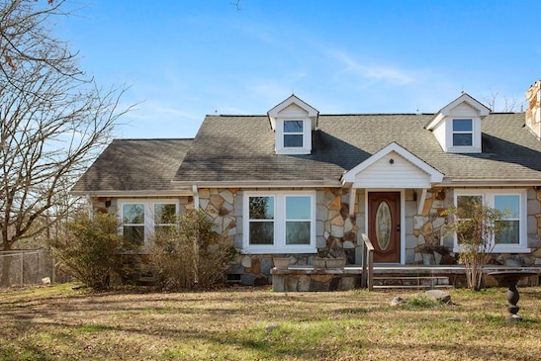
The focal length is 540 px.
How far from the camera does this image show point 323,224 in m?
14.8

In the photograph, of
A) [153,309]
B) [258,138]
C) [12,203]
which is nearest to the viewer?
[153,309]

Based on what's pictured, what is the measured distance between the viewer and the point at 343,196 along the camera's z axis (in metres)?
14.8

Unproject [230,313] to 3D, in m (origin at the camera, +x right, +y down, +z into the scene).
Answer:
(-0.70, 2.33, 9.53)

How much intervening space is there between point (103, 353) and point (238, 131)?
1159cm

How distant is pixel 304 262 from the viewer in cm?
1476

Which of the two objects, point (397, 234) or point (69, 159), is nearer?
point (397, 234)

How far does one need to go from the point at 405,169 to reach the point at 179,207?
21.4 ft

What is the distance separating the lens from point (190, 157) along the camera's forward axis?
16.0 meters

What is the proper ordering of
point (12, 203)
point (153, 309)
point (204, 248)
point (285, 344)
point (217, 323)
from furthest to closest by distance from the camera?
point (12, 203)
point (204, 248)
point (153, 309)
point (217, 323)
point (285, 344)

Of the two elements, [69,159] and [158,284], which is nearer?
[158,284]

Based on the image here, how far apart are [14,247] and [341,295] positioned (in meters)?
17.7

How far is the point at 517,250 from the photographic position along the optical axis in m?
14.5

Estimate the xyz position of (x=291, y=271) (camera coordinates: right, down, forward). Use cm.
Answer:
(50, 218, 1296)

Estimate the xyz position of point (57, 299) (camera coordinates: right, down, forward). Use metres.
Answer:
(-5.02, 2.81, 12.88)

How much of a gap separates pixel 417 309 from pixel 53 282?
14.0m

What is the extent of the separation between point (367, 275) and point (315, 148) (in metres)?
4.81

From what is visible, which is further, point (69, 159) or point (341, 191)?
point (69, 159)

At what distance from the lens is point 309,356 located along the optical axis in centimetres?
652

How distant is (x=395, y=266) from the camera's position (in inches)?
547

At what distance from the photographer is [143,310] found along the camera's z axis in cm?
1020

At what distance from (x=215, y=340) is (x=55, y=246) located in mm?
8327

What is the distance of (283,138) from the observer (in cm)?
1631
